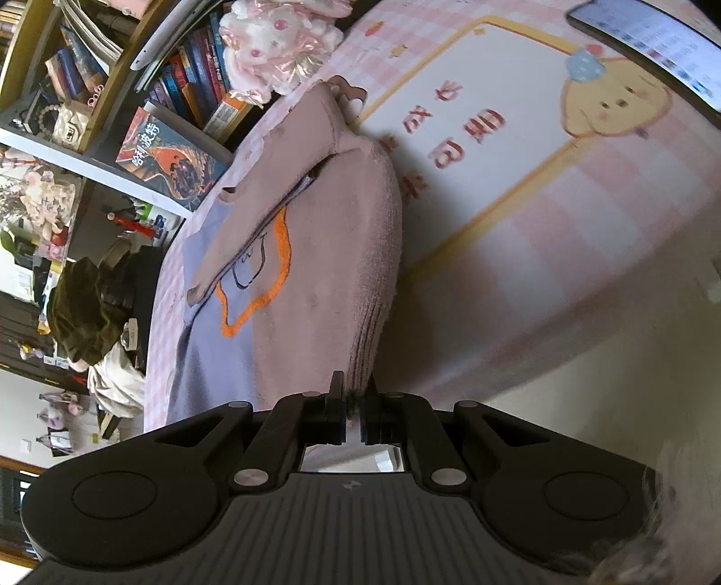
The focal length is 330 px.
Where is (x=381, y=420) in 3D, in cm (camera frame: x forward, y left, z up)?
(8.9, -0.9, -3.4)

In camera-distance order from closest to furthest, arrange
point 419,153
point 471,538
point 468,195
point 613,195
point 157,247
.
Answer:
point 471,538, point 613,195, point 468,195, point 419,153, point 157,247

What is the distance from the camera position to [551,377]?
0.13 m

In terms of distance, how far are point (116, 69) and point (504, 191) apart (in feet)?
2.27

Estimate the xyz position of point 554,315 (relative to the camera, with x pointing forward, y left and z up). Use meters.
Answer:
(0.139, -0.098, -0.007)

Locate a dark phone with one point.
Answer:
(653, 45)

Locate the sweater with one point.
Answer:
[315,270]

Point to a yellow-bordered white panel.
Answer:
(495, 148)

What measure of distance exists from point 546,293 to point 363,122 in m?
0.25

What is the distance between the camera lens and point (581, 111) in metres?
0.14

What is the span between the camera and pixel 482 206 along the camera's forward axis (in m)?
0.18

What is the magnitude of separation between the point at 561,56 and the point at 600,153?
10.2 cm

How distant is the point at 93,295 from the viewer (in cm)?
70.3

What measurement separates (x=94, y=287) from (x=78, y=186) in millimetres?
275

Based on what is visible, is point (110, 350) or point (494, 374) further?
point (110, 350)

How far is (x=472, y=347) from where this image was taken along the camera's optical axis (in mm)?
166

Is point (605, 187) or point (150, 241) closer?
point (605, 187)

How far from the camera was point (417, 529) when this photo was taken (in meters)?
0.04

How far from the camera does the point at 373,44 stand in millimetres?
359

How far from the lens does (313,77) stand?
464 mm
